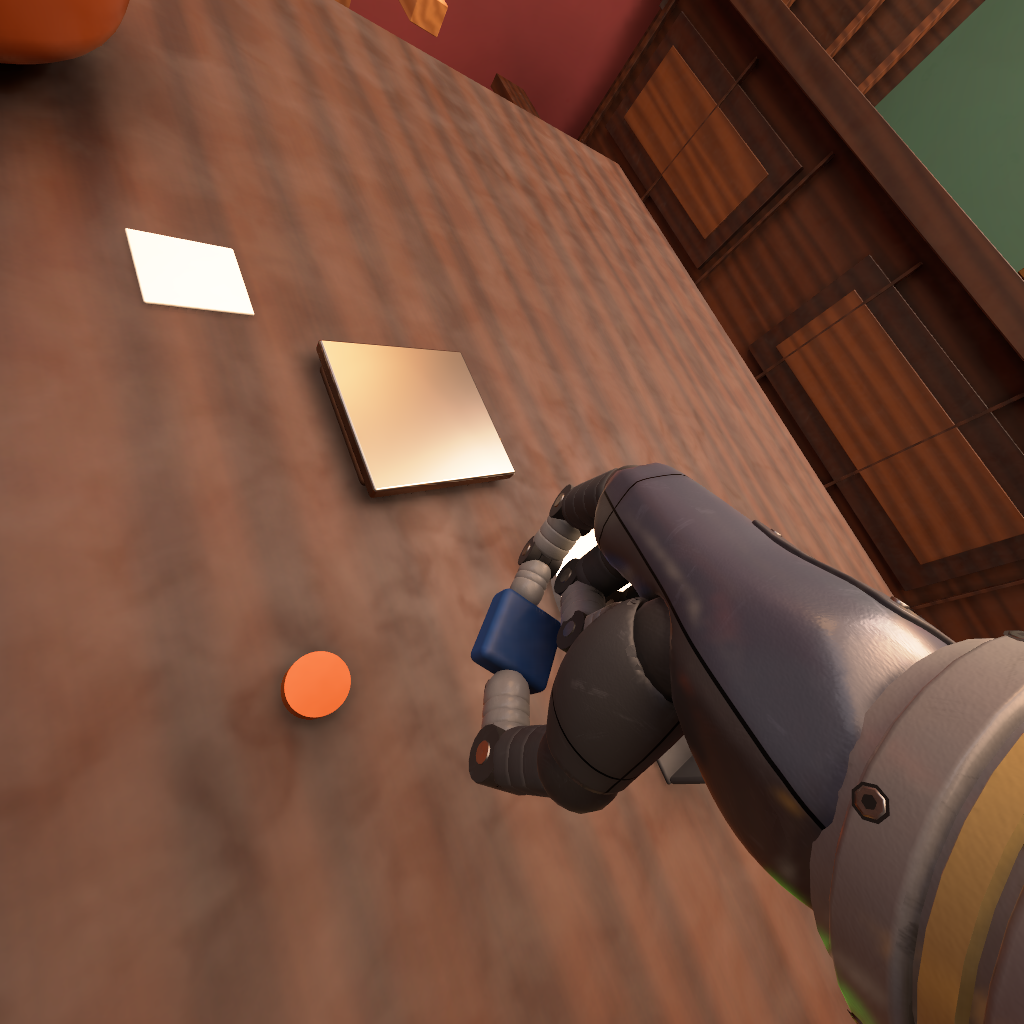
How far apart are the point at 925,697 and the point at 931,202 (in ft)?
5.551

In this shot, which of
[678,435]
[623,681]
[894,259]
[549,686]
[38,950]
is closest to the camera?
[623,681]

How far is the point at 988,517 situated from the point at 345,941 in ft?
5.485

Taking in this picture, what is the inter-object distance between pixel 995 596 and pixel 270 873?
1.752 meters

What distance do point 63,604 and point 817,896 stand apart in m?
0.227

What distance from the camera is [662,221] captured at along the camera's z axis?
5.750 ft

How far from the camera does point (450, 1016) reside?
0.570ft

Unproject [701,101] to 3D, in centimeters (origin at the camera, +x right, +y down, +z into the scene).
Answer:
(64.1, -138.8, 156.4)

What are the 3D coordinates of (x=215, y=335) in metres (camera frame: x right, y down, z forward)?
(-0.157, -0.093, 0.245)

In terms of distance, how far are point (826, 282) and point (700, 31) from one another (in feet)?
3.241

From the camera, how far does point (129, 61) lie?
297 millimetres

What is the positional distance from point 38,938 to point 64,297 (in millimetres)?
244

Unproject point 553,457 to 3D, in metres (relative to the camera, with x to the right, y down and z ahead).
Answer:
(0.032, -0.042, 0.357)

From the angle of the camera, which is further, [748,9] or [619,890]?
[748,9]

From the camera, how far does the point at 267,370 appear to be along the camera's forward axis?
0.829 feet

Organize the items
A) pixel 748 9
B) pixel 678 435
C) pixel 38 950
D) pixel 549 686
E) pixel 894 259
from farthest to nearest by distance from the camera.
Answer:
pixel 748 9 > pixel 894 259 > pixel 678 435 > pixel 549 686 > pixel 38 950

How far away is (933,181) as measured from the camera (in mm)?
1151

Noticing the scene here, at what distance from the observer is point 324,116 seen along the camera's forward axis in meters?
0.390

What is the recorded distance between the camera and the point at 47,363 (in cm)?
19.6

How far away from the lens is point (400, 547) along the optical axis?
250mm

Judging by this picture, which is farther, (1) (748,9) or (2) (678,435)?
(1) (748,9)

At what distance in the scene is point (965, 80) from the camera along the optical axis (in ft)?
5.249
